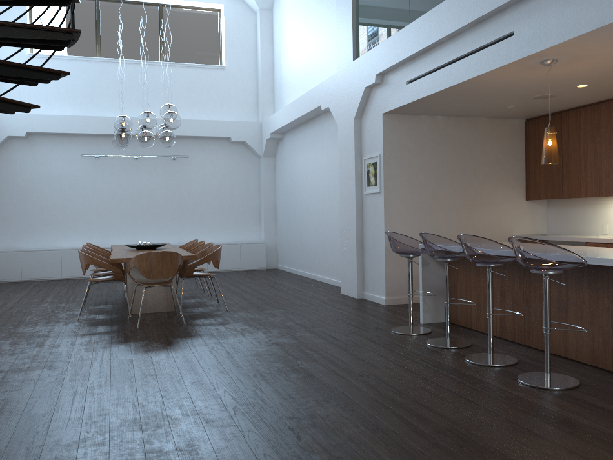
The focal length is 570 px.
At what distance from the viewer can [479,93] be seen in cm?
631

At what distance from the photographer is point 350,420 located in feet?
10.9

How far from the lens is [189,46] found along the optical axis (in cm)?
1307

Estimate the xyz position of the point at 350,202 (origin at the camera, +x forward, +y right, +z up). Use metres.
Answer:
(8.26, 0.64, 0.39)

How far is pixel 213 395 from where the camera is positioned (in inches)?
150

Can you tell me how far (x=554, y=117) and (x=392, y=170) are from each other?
7.47 ft

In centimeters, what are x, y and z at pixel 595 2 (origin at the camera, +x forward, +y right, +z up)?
(416, 210, 165)

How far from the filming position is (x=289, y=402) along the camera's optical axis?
3.64 metres

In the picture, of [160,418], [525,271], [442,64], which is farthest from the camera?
[442,64]

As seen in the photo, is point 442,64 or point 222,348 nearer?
point 222,348

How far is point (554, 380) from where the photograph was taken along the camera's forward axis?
157 inches

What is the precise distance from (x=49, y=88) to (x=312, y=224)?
6.24 meters

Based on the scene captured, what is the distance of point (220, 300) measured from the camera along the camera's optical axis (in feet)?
27.0

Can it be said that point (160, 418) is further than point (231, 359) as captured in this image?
No

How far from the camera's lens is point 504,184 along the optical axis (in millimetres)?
8073

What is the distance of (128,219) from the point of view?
1237cm

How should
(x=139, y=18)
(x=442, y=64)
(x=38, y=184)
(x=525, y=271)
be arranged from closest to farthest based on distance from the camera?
(x=525, y=271) → (x=442, y=64) → (x=38, y=184) → (x=139, y=18)

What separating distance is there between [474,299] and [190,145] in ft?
28.3

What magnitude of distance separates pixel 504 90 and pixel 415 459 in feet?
15.0

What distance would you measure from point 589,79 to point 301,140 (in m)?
6.22

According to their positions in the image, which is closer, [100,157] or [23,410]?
[23,410]

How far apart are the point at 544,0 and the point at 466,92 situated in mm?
1677

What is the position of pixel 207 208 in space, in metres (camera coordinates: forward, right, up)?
(12.91, -2.24, 0.50)
